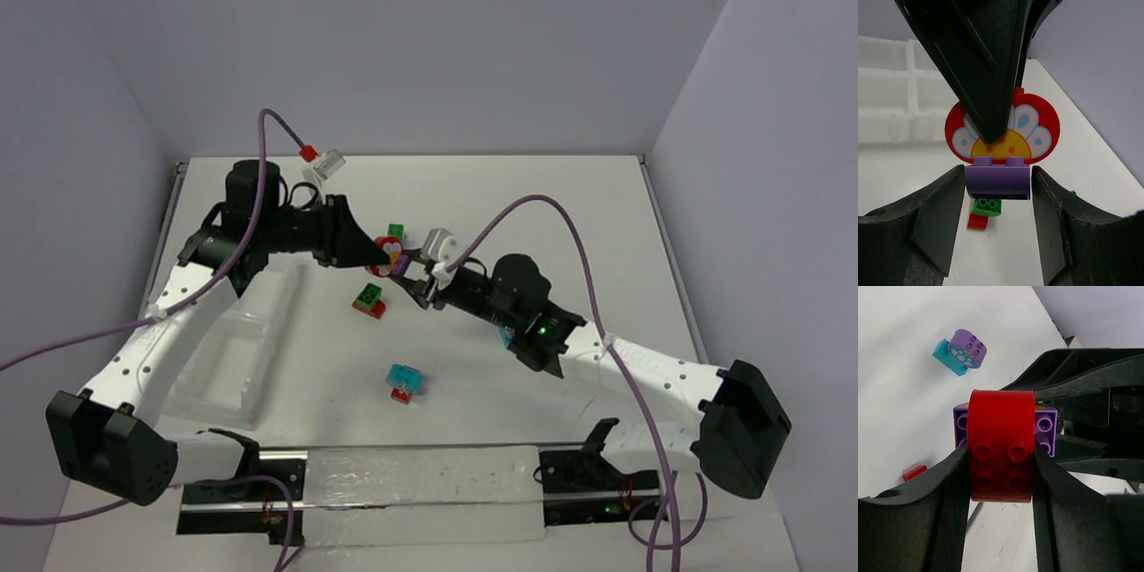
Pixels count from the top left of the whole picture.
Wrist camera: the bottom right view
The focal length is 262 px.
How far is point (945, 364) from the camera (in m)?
0.466
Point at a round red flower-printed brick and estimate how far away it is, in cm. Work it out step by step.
Position in the image: (1001, 451)
Edges: (999, 501), (1001, 391)
Span in pixels = √((1001 − 999)² + (501 − 391)²) = 110 px
Real span ≈ 5.5 cm
Depth = focal length × real span / span in pixels = 262 × 5.5 / 110 = 13.1 cm
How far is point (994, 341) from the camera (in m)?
0.565
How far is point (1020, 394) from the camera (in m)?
0.130
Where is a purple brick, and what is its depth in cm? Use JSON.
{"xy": [1044, 431], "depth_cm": 14.9}
